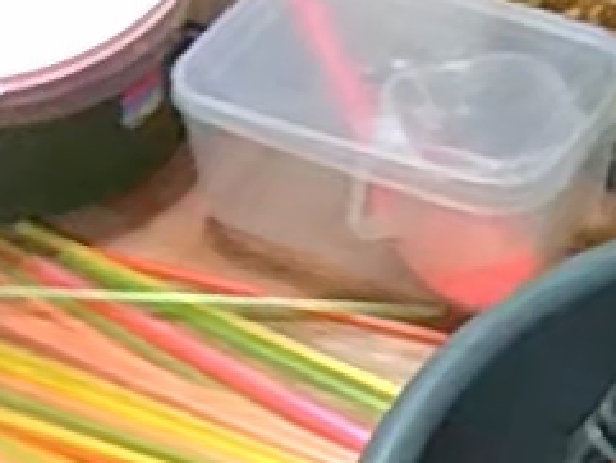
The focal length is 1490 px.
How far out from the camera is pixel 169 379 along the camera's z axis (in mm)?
705

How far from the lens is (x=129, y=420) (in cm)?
68.7

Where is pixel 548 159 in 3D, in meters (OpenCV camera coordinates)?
(0.103, -0.031, 0.649)

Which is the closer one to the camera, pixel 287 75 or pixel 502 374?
pixel 502 374

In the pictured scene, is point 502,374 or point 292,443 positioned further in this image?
point 292,443

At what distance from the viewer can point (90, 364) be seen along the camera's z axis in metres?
0.713

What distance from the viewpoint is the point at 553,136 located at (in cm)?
66.3

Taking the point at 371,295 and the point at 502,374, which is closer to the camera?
the point at 502,374

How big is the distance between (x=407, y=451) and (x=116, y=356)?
276 millimetres

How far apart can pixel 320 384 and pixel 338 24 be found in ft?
0.618

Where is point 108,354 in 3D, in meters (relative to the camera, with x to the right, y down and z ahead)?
(-0.096, 0.059, 0.716)

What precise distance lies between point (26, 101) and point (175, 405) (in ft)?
0.525

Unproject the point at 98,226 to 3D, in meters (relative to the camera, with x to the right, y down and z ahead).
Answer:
(-0.113, -0.003, 0.802)

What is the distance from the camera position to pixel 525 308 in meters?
0.502

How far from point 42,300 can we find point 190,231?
87mm

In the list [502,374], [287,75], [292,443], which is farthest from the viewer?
[287,75]

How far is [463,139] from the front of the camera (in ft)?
2.177

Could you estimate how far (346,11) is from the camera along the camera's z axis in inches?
30.12

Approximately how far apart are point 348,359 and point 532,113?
142mm

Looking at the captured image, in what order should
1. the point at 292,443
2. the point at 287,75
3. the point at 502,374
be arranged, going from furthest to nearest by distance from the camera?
1. the point at 287,75
2. the point at 292,443
3. the point at 502,374

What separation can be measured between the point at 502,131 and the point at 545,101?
0.035 meters

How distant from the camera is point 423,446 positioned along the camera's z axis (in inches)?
18.53

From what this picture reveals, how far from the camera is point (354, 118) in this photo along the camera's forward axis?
2.385 ft
